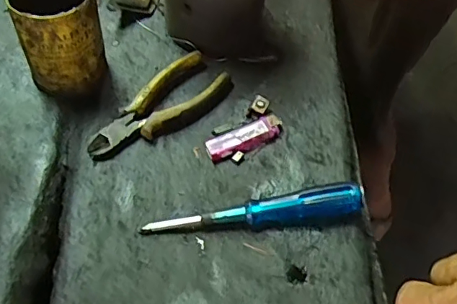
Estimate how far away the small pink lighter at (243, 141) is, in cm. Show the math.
Edges: (208, 155), (281, 123)
Real span across the view ≈ 8.0 cm
Apparent span = √((281 − 208)² + (155 − 123)²) = 80 px
Focal length ≈ 500 px
Distance from the camera = focal length × real span / apparent span = 500 × 8.0 / 80 = 50.0 cm
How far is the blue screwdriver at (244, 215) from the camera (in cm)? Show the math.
Edges: (141, 234), (361, 190)
Real span across the view ≈ 19.8 cm
Apparent span = √((361 − 141)² + (234 − 190)²) = 224 px
Distance from the camera = focal length × real span / apparent span = 500 × 19.8 / 224 = 44.2 cm
